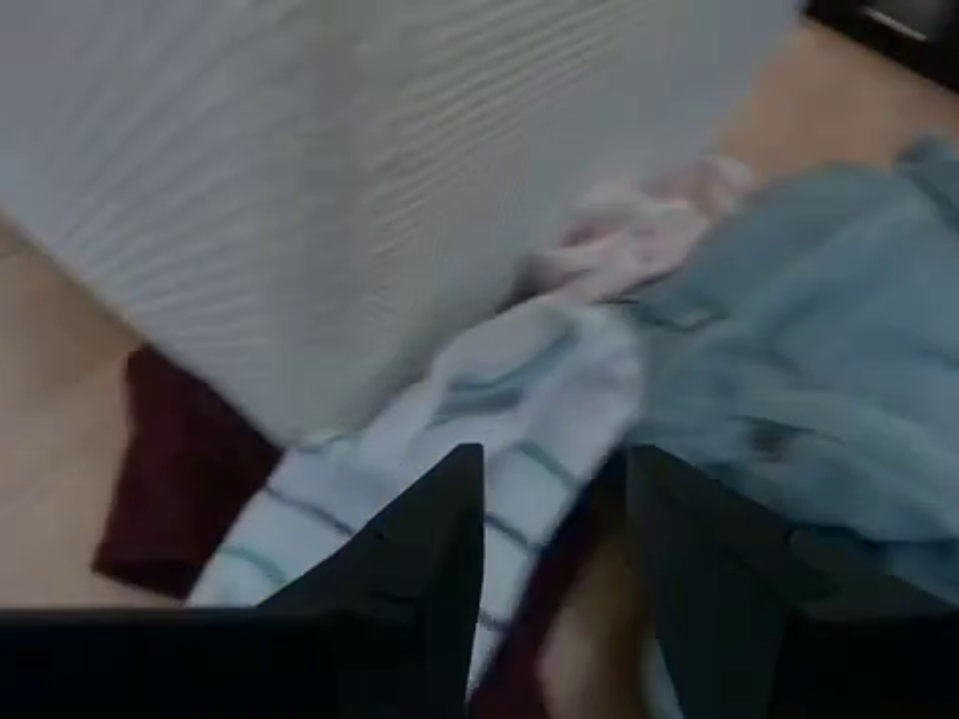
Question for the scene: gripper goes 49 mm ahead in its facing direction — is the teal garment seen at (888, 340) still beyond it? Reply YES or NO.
YES.
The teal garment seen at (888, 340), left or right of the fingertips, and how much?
11.5 cm to the right, more or less.
